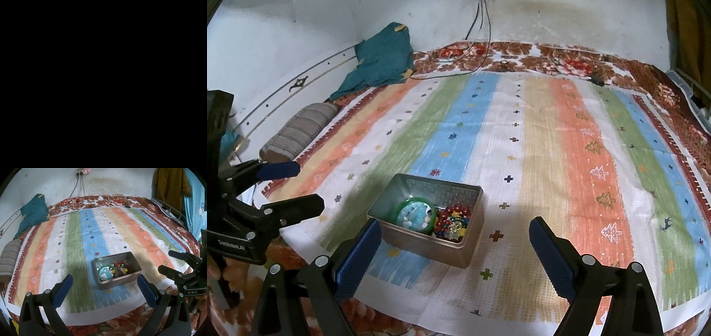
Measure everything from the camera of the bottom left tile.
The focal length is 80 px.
Distance of the striped cloth at pixel (x=116, y=230) from camera < 30 cm? True or false?
Answer: False
Is the spot at (x=80, y=268) more than 15 cm from where the picture was taken? True or false?
Answer: True
What's the range from the camera to the silver metal tin at pixel (x=134, y=276) (centimeters)?
Answer: 23.7 cm
Tell me which of the spot at (x=92, y=222) and the spot at (x=109, y=253) is more distant from the lens.
Answer: The spot at (x=92, y=222)
What's the length of the vector from the silver metal tin at pixel (x=134, y=276) to the striped cloth at pixel (x=116, y=230) (centimeters)?
Answer: 32.1 cm
quick check: the spot at (x=112, y=272) or the spot at (x=107, y=205) closer to cam?
Answer: The spot at (x=112, y=272)
